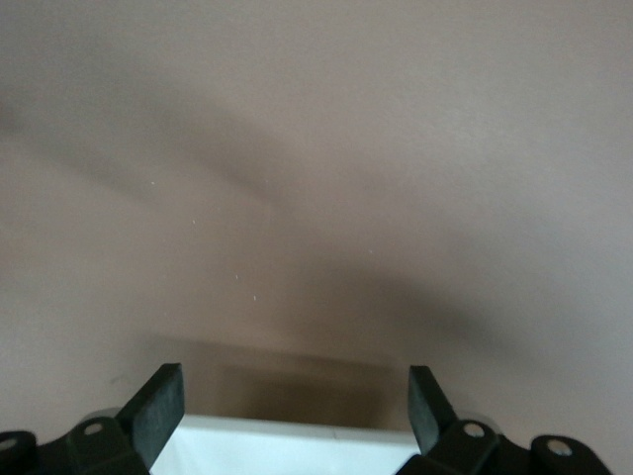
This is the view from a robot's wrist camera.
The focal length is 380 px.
Query: Can you tell how far the surface at x=519, y=16 is from the camera? Answer in a sentence.
Result: I'd say 24.7cm.
Query: What's the camera's distance to the surface at x=171, y=244? Tell me briefly.
Result: Estimated at 31.5cm.
Query: Taking the surface at x=301, y=126 as the reference, how far behind it is the surface at x=209, y=333 in depth? Tell me briefly.
Result: 7.9cm.
Query: What distance is the surface at x=27, y=208 from the camera at? Answer in a sentence.
Result: The depth is 30.0cm.
Query: How far does the surface at x=575, y=290 sit from the surface at x=171, y=244? Tell me briefly.
Result: Approximately 35.4cm.
Query: What is the depth value of the surface at x=182, y=69? Tell me briefly.
Result: Maybe 25.9cm.
Query: Is distance camera to the surface at x=575, y=290 smaller than 20cm? (yes/no)
Result: No
